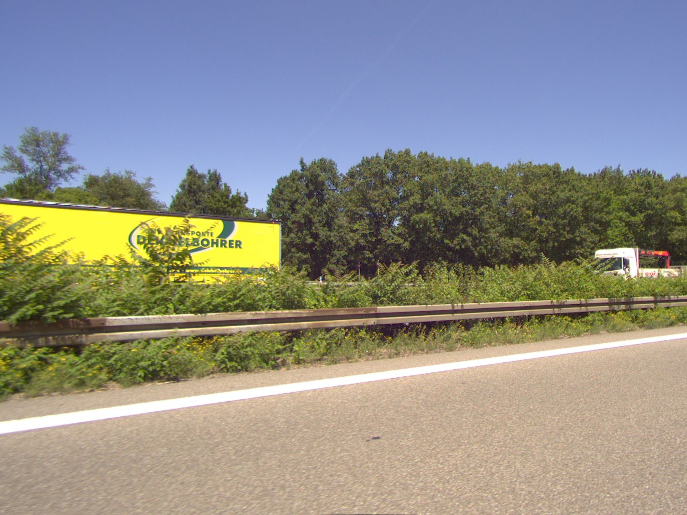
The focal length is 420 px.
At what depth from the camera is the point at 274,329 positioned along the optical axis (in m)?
6.23

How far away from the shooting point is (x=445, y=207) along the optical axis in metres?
55.3

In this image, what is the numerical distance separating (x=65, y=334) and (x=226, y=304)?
6.45ft

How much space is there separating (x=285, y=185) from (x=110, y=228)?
43.9 meters

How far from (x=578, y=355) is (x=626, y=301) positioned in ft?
18.8

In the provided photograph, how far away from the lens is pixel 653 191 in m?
64.5

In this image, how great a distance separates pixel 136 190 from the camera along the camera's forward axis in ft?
187

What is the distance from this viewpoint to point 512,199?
5882 centimetres

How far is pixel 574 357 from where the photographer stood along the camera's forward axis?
656cm

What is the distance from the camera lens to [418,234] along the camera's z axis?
62.1 m

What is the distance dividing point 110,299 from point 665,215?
79.4 meters

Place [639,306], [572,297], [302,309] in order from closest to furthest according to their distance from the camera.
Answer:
[302,309] → [572,297] → [639,306]

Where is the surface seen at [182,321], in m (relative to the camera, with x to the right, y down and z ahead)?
(-2.22, 0.85, 6.01)

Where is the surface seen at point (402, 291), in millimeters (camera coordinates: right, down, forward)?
(1123, 625, 7988)

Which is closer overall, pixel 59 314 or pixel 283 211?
pixel 59 314

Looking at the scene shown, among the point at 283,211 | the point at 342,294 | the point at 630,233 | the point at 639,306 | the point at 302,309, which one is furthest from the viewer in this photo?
the point at 630,233

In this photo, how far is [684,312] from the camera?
38.6ft

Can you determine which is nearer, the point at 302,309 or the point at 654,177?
the point at 302,309

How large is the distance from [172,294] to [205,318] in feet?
2.07

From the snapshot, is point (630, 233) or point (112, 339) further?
point (630, 233)

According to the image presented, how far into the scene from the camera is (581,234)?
2292 inches

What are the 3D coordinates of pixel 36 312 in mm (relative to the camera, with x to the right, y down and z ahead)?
(-3715, 646, 5375)

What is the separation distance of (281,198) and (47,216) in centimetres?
4123
